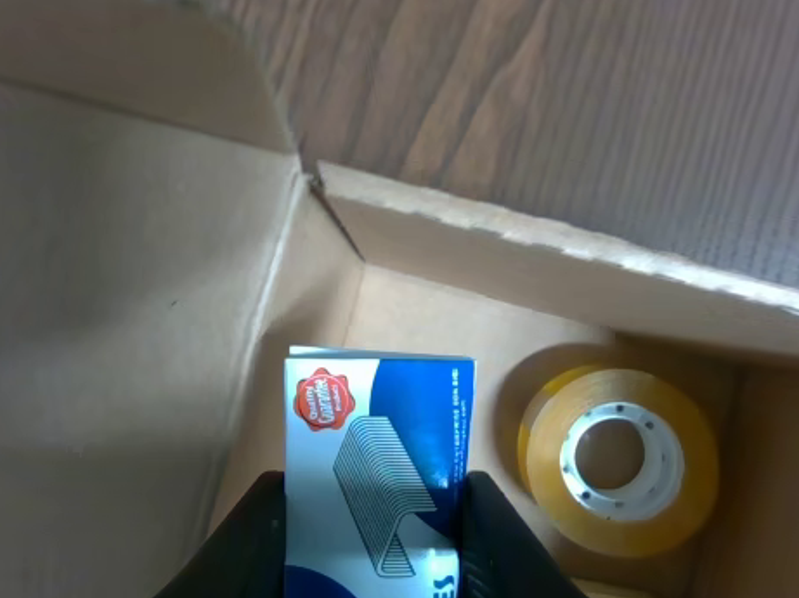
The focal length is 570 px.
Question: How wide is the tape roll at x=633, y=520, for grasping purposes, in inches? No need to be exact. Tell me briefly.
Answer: The breadth of the tape roll at x=633, y=520 is about 2 inches.

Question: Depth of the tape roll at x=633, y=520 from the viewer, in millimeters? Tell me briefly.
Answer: The z-distance from the camera to the tape roll at x=633, y=520 is 166 millimeters.

